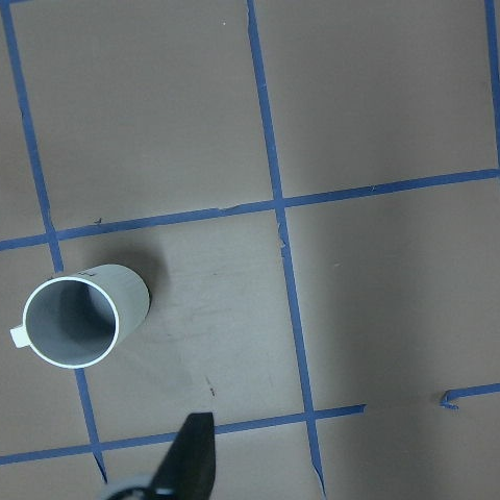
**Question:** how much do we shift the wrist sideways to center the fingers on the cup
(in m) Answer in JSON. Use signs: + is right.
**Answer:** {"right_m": -0.269}

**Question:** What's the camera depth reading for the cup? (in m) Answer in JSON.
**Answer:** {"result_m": 0.506}

